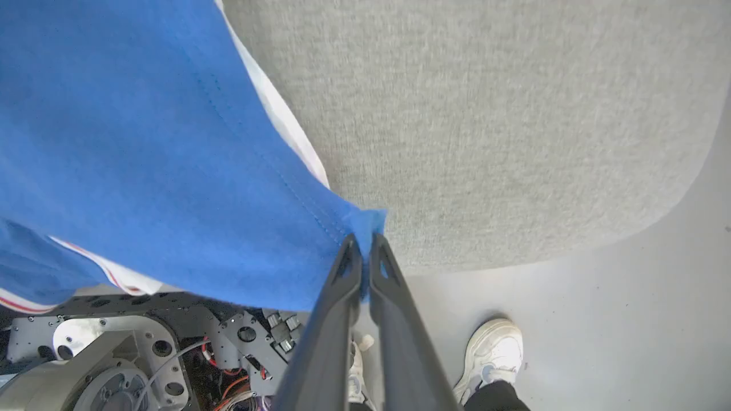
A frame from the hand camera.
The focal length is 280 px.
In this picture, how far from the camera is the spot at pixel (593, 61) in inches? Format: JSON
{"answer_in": 6.1}
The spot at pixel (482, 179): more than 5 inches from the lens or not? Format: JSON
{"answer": true}
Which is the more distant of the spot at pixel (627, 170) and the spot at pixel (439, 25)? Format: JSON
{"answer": "spot at pixel (627, 170)"}
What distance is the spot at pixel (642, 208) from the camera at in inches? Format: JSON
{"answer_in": 7.4}
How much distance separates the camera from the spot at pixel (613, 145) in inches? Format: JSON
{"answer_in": 6.8}
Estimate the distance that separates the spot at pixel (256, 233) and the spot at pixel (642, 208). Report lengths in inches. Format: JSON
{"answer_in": 9.9}
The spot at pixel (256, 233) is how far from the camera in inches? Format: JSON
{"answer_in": 5.2}
